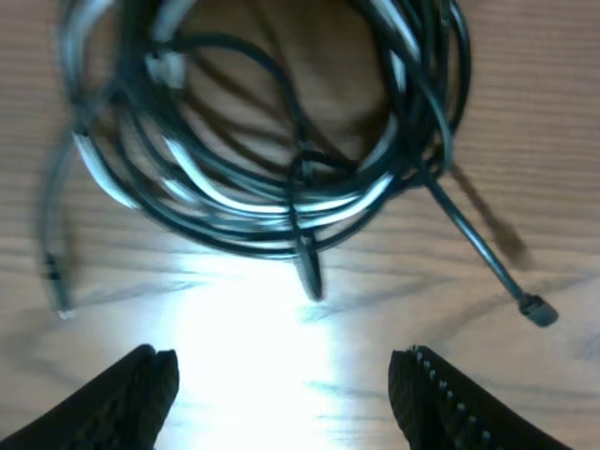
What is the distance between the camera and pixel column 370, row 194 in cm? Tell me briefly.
About 17.2 centimetres from the camera.
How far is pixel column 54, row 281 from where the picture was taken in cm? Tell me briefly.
Its depth is about 17.7 centimetres.
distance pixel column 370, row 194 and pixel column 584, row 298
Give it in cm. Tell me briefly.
Just about 14.4 centimetres.
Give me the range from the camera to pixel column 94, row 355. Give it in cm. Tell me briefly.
Depth: 19.4 centimetres.
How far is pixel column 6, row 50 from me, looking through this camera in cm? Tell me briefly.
The depth is 14.8 centimetres.
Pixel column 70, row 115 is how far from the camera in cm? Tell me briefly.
It's 15.8 centimetres away.
